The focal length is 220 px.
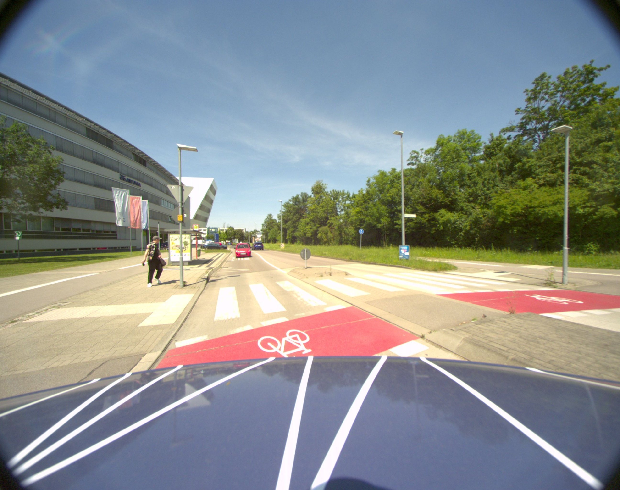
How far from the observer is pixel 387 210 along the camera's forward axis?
92.3 feet

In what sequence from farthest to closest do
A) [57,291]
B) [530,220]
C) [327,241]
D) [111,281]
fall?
[327,241] → [530,220] → [111,281] → [57,291]

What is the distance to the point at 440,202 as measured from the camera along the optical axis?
2119cm

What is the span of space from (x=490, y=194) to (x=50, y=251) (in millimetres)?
47761

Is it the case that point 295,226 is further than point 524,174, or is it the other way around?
point 295,226

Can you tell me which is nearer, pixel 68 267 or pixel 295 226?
pixel 68 267

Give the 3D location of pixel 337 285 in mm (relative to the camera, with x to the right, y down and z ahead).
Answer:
(968, 1380, 7973)

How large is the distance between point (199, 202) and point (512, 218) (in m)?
82.8

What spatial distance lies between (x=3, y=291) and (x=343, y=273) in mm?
12598

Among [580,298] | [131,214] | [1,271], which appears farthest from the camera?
[131,214]

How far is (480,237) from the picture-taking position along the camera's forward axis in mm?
18794

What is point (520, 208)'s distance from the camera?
48.7 ft

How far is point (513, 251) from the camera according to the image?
664 inches

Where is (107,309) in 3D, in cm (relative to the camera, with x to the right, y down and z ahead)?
(-518, 158, 554)

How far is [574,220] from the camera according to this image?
45.4ft

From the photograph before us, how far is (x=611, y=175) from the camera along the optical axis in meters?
12.7

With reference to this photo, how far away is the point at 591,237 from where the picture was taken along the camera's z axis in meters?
13.6

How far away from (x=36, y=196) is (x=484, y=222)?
108 ft

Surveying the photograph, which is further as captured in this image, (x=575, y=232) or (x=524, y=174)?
(x=524, y=174)

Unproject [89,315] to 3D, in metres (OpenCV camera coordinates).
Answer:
(-5.20, 1.59, 5.11)

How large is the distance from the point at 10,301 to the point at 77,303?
2.18m

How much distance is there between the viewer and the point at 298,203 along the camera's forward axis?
6856cm

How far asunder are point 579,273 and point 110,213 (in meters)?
48.8
